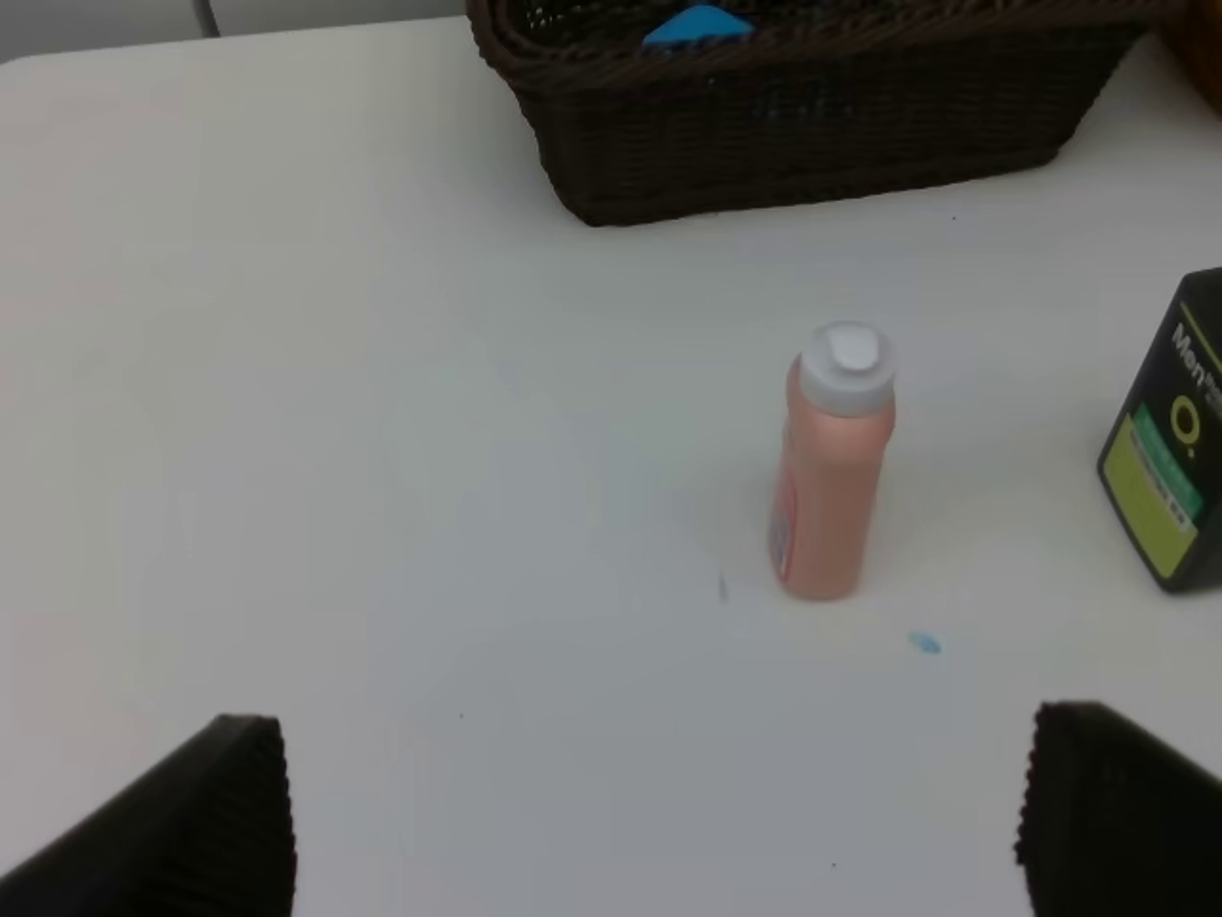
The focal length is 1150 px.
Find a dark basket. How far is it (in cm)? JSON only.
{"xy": [820, 136], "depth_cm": 53.2}
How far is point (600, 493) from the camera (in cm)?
45.9
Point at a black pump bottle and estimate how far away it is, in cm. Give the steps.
Location: (1177, 461)
Opposite edges: (1159, 327), (1159, 585)
Apparent size = 585 - 327 = 258 px
Physical size ≈ 9.3 cm
Depth = focal length · physical size / apparent size = 1150 · 9.3 / 258 = 41.5 cm
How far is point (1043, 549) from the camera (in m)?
0.433
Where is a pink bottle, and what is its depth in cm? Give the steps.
Location: (837, 488)
Opposite edges: (779, 454), (881, 467)
Apparent size = √((881 - 779)² + (467 - 454)²) = 103 px
Physical size ≈ 3.3 cm
Depth = focal length · physical size / apparent size = 1150 · 3.3 / 103 = 36.8 cm
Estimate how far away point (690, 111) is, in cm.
50.8
